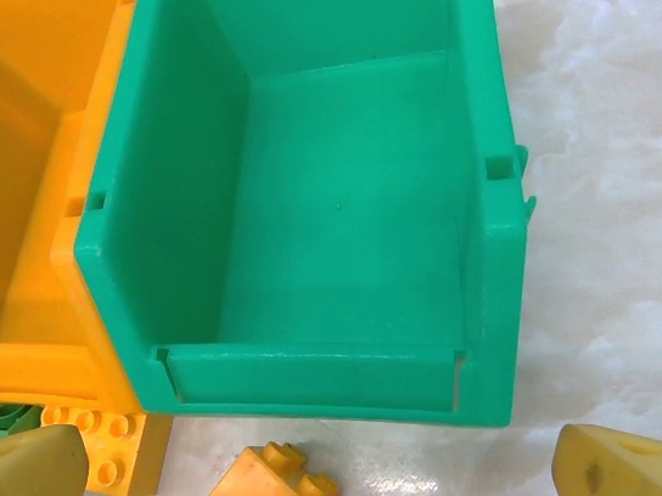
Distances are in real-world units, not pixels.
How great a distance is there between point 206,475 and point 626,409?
15.1 cm

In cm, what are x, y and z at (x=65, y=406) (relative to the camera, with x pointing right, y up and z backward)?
(-10.1, -6.0, -17.6)

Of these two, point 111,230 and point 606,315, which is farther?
point 606,315

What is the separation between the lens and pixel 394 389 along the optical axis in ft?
0.46

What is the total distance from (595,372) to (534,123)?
10.4 centimetres

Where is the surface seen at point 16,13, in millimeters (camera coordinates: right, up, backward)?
(-141, 105, -213)

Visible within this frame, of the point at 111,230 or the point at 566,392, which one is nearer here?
the point at 111,230

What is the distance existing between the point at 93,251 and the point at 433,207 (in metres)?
0.13

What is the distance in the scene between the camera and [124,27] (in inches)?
6.78

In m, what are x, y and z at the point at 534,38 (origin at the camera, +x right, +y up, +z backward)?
(0.093, 0.095, -0.223)

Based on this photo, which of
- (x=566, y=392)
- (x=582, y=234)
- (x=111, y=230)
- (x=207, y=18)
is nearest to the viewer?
(x=111, y=230)

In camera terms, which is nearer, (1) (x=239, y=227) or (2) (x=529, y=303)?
(2) (x=529, y=303)

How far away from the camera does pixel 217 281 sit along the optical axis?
19.8 centimetres

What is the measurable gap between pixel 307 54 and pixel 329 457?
0.18 metres

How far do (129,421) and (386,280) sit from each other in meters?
0.11

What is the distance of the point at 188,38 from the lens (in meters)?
0.19

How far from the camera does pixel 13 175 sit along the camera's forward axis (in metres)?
0.24

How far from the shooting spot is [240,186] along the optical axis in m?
0.23

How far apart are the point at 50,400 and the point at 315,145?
0.15 metres

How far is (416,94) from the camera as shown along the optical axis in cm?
22.3

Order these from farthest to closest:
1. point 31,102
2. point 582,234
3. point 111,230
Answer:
point 31,102 > point 582,234 > point 111,230

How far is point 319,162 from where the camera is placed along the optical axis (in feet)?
0.72

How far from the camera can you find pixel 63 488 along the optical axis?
83mm
